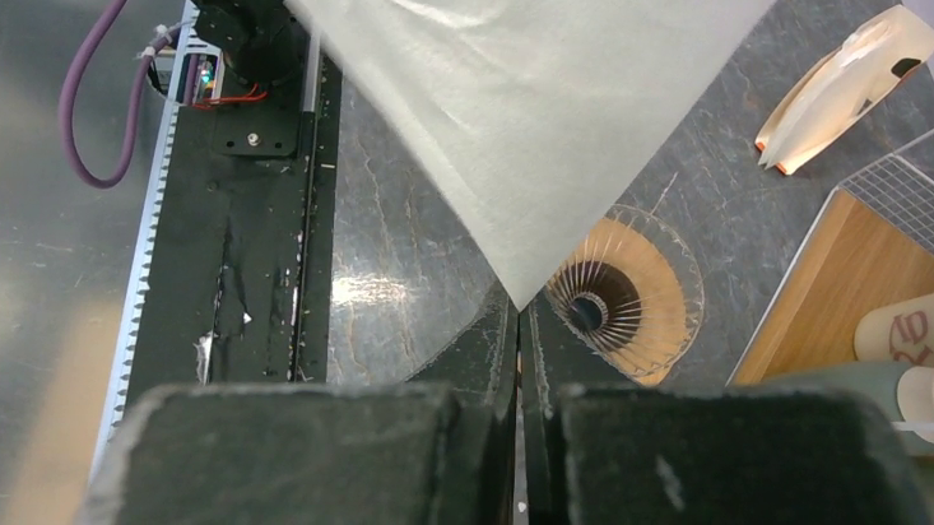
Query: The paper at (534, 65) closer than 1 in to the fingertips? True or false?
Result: false
